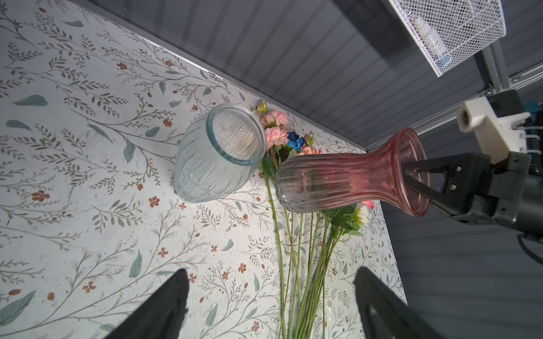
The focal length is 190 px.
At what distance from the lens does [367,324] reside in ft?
0.272

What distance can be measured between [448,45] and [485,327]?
0.745 metres

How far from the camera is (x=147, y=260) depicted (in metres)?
0.290

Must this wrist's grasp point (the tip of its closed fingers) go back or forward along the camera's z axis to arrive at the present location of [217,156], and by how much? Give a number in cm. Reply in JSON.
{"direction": "forward", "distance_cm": 10.9}

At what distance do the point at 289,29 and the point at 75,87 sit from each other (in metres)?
0.435

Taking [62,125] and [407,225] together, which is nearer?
[62,125]

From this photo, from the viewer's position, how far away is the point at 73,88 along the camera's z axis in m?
0.308

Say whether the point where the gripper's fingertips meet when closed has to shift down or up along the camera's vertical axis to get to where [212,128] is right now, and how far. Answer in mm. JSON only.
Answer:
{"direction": "up", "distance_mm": 92}

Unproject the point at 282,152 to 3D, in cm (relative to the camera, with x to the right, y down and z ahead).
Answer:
(2.7, -4.2, 50.0)

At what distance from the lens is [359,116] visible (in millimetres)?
744

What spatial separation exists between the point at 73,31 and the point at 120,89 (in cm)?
11.5

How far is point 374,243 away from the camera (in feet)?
2.208

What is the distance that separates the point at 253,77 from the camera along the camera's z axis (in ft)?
1.880

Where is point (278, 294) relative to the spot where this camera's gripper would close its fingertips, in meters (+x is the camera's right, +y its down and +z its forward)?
(0.016, 0.193, 0.303)

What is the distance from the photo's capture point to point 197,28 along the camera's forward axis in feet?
1.475

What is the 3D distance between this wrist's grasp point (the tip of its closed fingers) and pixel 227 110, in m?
0.187

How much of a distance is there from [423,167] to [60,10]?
2.057 feet

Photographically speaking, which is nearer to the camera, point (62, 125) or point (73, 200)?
point (73, 200)

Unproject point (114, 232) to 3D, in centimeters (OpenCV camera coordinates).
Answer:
(-23.0, 8.6, 27.8)

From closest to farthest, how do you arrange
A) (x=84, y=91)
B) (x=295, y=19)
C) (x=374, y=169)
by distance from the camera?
(x=374, y=169)
(x=84, y=91)
(x=295, y=19)

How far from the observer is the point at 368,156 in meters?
0.255

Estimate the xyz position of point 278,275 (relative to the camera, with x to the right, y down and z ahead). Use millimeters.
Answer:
(14, 215, 412)

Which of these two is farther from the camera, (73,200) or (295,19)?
(295,19)

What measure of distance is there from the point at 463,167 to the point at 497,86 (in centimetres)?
68.0

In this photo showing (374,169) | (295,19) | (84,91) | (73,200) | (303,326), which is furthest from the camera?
(295,19)

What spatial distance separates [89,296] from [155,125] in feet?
0.863

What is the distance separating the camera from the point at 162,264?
11.74 inches
